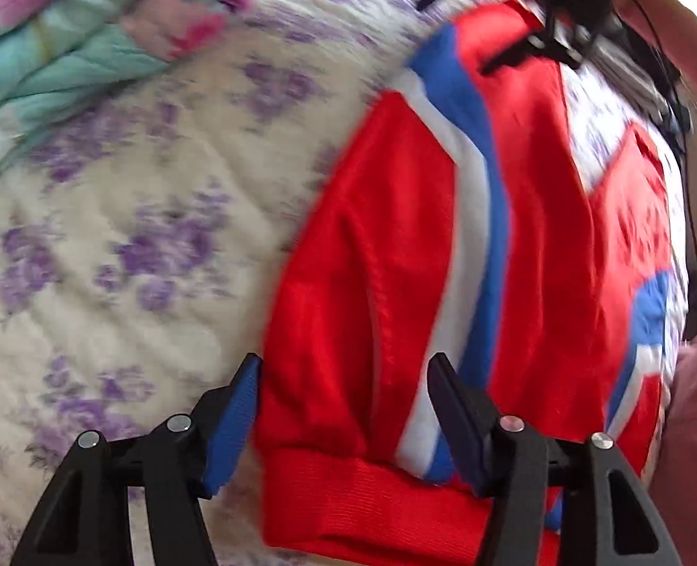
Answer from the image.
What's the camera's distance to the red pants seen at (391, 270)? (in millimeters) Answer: 138 mm.
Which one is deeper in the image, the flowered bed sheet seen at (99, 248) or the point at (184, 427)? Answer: The flowered bed sheet seen at (99, 248).
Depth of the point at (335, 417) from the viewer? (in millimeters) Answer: 117 mm.
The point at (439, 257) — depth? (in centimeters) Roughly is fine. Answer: 14 cm.
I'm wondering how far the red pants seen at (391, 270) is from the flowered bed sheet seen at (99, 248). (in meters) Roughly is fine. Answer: 0.13 m.
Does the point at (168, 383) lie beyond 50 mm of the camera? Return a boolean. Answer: True
